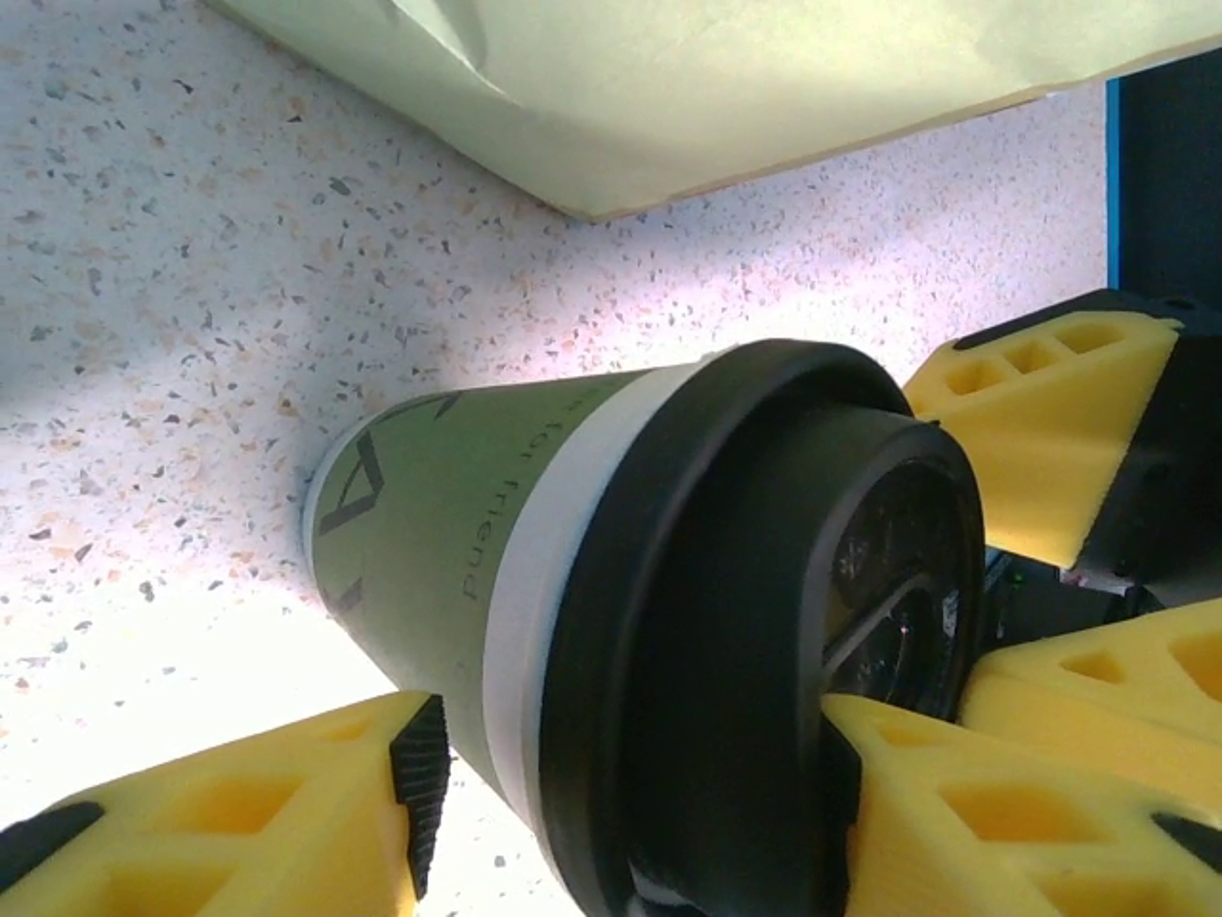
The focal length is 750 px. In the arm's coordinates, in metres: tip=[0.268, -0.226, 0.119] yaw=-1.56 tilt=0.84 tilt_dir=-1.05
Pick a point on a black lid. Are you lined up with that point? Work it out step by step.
Black lid: at (764, 633)
Where the gripper would land if lowered straight down: (621, 730)
Gap right in the image ~ 0.001 m
Gap up in the image ~ 0.017 m
Image right, in the arm's axes = (cos(yaw), sin(yaw)) = (cos(-1.56), sin(-1.56)) = (0.011, -1.000)
Image up, in the arm's axes = (-sin(yaw), cos(yaw)) = (1.000, 0.011)
Move = gap right * image right + gap up * image up = 0.001 * (0.011, -1.000) + 0.017 * (1.000, 0.011) = (0.017, -0.001) m
New position = tip + move = (0.268, -0.226) + (0.017, -0.001) = (0.285, -0.227) m
Length of the move = sqrt(0.017**2 + (-0.001)**2) = 0.017 m
Lined up (within 0.02 m)? 0.017 < 0.02, so yes
